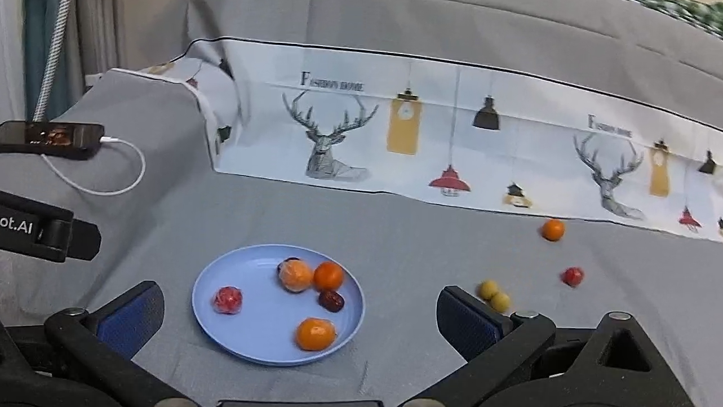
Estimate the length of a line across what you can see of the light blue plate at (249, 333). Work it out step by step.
Real size ≈ 20.1 cm
Opposite edges: (191, 301), (366, 308)
Apparent size = √((366 − 191)² + (308 − 301)²) = 175 px
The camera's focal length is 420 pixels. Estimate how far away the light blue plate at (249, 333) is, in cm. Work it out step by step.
Distance = focal length × real size / apparent size = 420 × 20.1 / 175 = 48.2 cm
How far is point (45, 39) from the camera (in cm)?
89.0
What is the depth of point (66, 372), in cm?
7.3
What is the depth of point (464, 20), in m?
0.753
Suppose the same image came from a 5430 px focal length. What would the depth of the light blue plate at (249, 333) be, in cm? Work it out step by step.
Distance = focal length × real size / apparent size = 5430 × 20.1 / 175 = 623.7 cm
